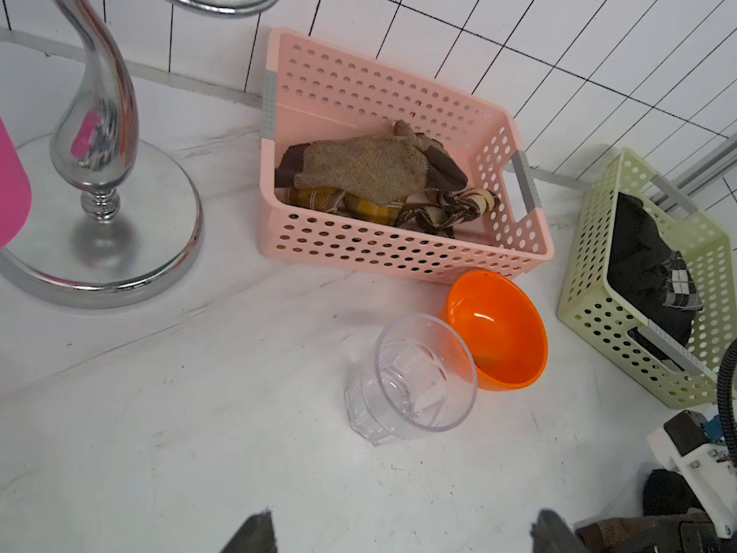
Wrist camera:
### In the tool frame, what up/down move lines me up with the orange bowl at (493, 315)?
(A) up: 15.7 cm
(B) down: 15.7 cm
B

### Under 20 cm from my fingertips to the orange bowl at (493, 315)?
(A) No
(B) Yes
A

